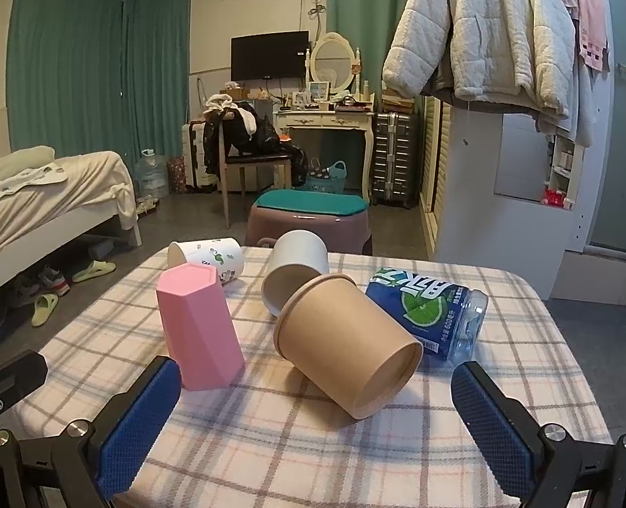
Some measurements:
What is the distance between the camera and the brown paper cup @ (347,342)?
20.9cm
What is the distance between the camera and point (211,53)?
263.6cm
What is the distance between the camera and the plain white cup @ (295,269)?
31.5cm
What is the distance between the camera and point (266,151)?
185.4cm
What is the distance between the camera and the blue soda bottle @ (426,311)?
26.2cm
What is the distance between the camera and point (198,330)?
22.7cm
